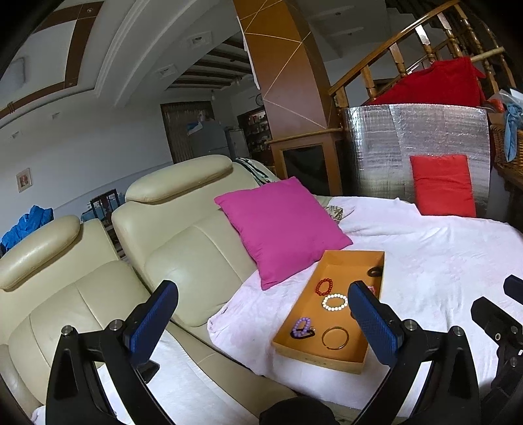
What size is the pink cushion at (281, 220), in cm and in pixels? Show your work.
True size: about 34.1 cm
Endpoints: (263, 185), (307, 267)
Apparent size = sqrt((307 - 263)^2 + (267 - 185)^2) = 93 px
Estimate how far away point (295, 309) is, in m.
0.462
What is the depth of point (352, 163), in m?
1.173
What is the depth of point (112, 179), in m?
2.992
